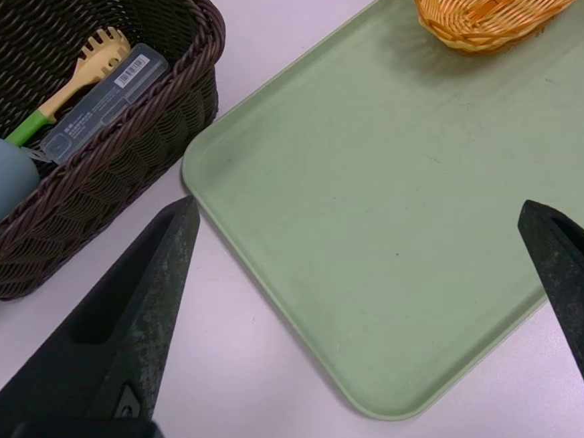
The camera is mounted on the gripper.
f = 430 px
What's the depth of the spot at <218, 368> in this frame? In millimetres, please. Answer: The spot at <218, 368> sits about 308 millimetres away.
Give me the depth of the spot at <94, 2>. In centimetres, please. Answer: Its depth is about 38.7 centimetres.
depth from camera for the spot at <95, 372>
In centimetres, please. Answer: About 7.0 centimetres from the camera.
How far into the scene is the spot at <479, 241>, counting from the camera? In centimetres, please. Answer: The spot at <479, 241> sits about 29.3 centimetres away.
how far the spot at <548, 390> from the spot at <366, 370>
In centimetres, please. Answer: Close to 11.4 centimetres.
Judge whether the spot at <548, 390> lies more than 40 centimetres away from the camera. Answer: Nope
